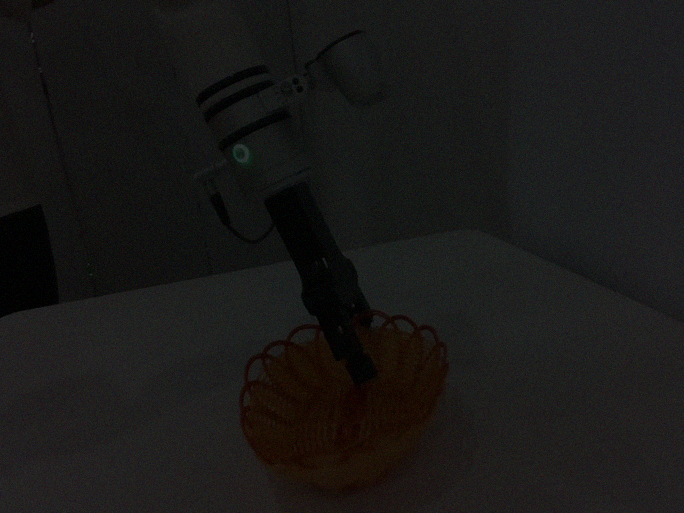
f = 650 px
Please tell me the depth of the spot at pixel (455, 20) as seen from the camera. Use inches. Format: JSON {"result_in": 46.3}
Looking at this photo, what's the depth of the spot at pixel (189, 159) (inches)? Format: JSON {"result_in": 81.0}
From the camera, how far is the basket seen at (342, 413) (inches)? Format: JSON {"result_in": 18.5}
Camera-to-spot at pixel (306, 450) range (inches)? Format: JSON {"result_in": 17.0}
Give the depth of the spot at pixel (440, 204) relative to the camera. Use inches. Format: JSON {"result_in": 53.0}
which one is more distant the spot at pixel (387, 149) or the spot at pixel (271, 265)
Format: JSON {"result": "spot at pixel (387, 149)"}
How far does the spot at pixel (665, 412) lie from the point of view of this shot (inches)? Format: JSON {"result_in": 18.5}
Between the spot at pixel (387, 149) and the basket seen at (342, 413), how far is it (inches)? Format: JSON {"result_in": 45.3}
